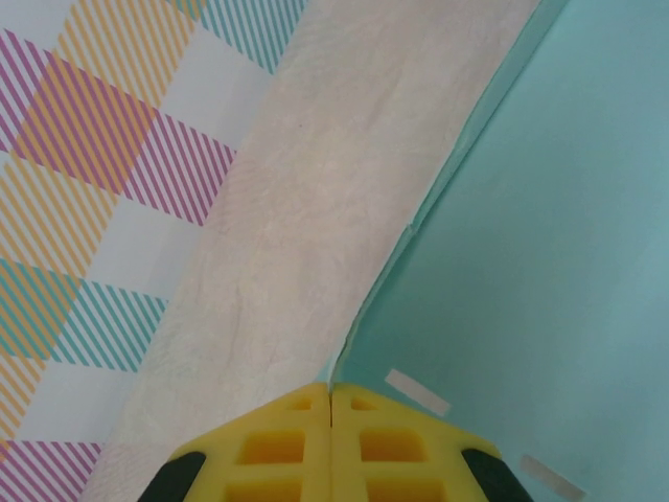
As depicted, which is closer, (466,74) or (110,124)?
(466,74)

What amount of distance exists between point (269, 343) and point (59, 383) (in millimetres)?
273

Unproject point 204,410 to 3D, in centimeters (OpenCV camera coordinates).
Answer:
(-9.3, 11.8, 30.4)

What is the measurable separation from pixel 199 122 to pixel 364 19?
0.611 feet

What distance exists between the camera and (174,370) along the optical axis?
1.189 ft

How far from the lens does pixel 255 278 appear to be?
309mm

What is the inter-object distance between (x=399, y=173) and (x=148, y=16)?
28.2cm

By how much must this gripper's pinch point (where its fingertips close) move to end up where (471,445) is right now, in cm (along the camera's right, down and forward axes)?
(2.2, -0.5, -2.8)

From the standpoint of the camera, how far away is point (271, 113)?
380 millimetres

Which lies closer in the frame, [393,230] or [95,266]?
[393,230]

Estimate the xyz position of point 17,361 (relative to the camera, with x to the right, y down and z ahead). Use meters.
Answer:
(-0.290, 0.101, 0.378)

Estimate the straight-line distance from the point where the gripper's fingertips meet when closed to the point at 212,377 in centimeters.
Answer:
24.3

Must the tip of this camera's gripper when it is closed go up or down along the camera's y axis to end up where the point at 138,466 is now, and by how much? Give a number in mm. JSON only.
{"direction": "down", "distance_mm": 152}

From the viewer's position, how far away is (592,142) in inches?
5.79

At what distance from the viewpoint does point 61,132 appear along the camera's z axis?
0.34 m

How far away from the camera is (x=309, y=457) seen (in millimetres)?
63

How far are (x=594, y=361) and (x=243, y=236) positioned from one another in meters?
0.27

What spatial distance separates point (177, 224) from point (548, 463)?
38.1 centimetres

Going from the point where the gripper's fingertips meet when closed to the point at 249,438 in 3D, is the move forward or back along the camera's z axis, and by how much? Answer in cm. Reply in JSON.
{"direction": "back", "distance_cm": 2.3}

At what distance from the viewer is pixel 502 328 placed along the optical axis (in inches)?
5.67

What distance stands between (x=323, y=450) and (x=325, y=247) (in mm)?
198

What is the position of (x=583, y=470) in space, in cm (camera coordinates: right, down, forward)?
(7.5, 6.4, 11.9)

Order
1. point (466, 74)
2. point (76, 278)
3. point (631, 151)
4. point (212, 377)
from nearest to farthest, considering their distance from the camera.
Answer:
point (631, 151) < point (466, 74) < point (212, 377) < point (76, 278)

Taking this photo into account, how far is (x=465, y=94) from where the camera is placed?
0.700ft

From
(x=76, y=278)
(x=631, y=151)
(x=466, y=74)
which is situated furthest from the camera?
(x=76, y=278)

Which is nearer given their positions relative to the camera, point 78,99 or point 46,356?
point 78,99

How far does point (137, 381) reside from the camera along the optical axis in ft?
1.36
